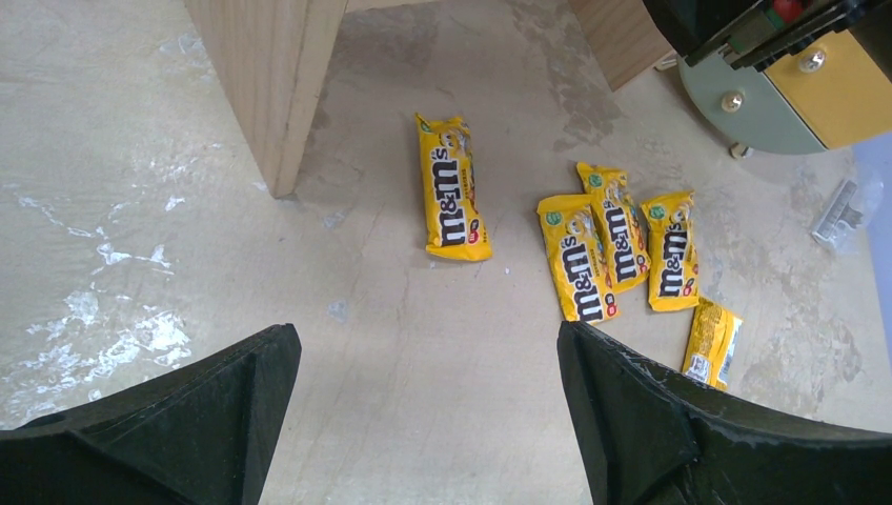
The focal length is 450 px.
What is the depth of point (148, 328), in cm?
28.4
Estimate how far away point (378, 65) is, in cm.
38.9
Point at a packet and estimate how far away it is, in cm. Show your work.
Pixel: (457, 228)
Opposite edges: (449, 120), (459, 259)
Apparent size = sqrt((459 - 449)**2 + (259 - 120)**2) = 139 px
Actual size ~ 11.7 cm
Distance = focal length * actual size / apparent size = 450 * 11.7 / 139 = 37.9 cm
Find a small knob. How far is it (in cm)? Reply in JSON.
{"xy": [812, 62], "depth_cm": 42.2}
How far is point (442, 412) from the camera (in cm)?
35.1
